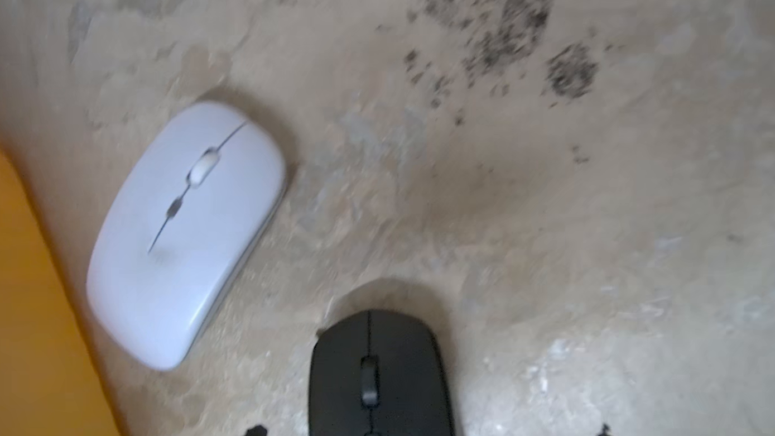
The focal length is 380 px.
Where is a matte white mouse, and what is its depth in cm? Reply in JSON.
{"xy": [201, 192], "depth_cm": 14.6}
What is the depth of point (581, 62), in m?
0.147
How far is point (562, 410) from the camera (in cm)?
15.4
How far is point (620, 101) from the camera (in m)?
0.145
